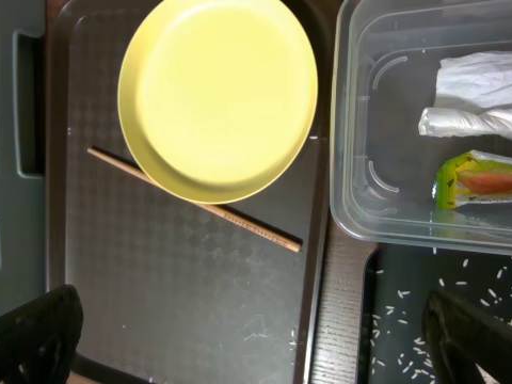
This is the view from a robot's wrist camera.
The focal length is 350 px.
[request] Along the tool's pointing axis, how far past the tip is the thin wooden chopstick seen at [258, 229], in centimeters? Round it.
[reply] I'd say 20 centimetres.
